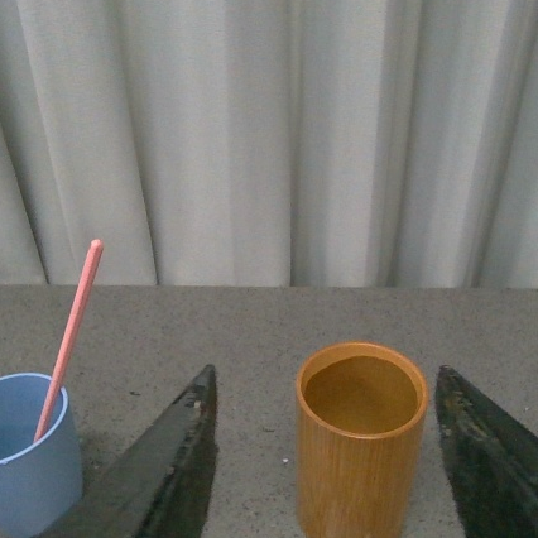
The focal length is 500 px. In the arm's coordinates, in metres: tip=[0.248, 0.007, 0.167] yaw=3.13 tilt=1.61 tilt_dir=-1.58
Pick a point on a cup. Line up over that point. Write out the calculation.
Cup: pixel (20, 480)
Going straight down, the gripper lands: below the picture
Error right in the picture ≈ -0.161 m
Error up in the picture ≈ 0.119 m
Picture right, in the arm's axes = (cos(yaw), sin(yaw)) = (cos(3.13), sin(3.13)) = (-1.000, 0.012)
Picture up, in the arm's axes = (-sin(yaw), cos(yaw)) = (-0.012, -1.000)
Move = error right · picture right + error up · picture up = -0.161 · (-1.000, 0.012) + 0.119 · (-0.012, -1.000) = (0.160, -0.121) m
Target = tip + move = (0.248, 0.007) + (0.160, -0.121) = (0.408, -0.114) m
Length of the move = √(0.160² + (-0.121)²) = 0.201 m
Lined up before the move (within 0.02 m)? 0.201 ≥ 0.02, so no
